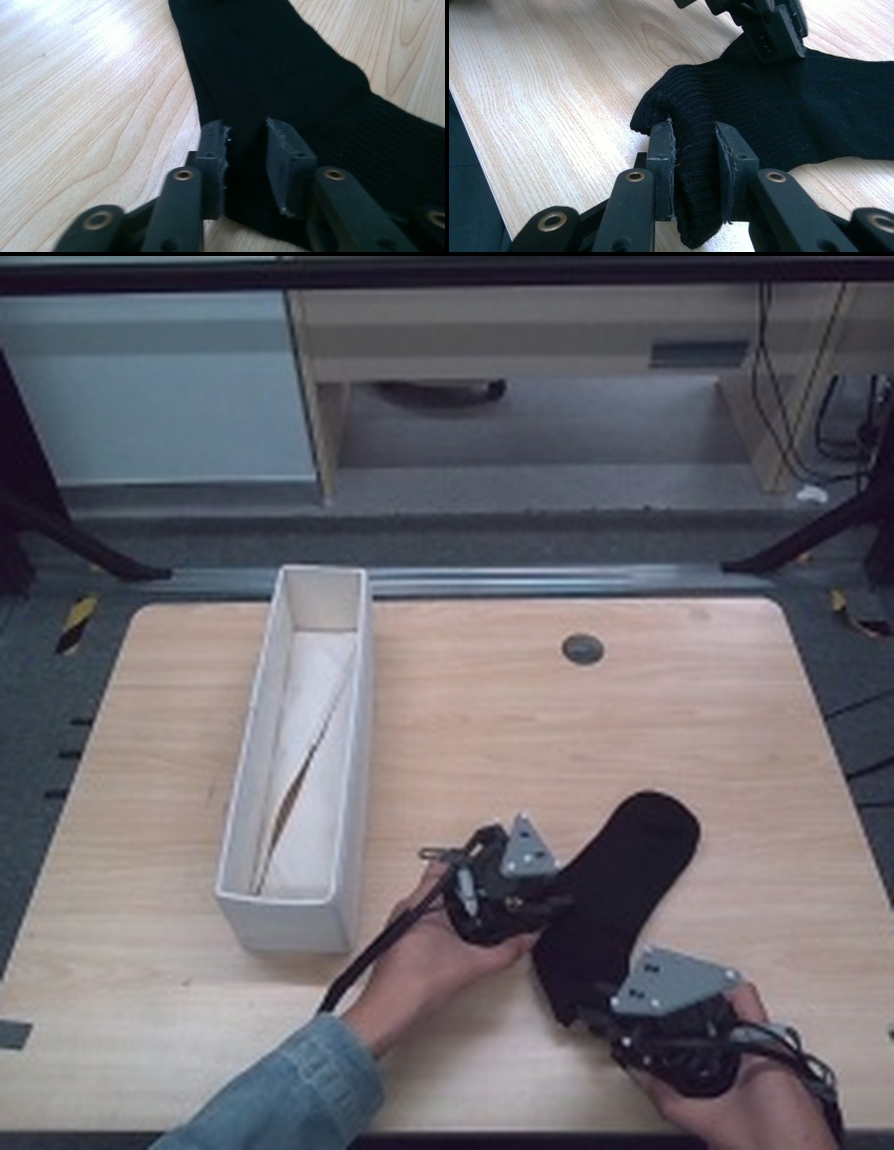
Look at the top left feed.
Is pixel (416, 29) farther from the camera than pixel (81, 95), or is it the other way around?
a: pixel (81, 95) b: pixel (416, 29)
b

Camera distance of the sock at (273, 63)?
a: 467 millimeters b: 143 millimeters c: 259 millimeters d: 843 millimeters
b

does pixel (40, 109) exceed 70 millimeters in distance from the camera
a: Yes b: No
a

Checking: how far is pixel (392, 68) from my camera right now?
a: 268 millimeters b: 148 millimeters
b

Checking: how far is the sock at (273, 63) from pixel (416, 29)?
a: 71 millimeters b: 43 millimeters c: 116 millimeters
c

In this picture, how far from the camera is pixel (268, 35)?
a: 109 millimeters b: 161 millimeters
b

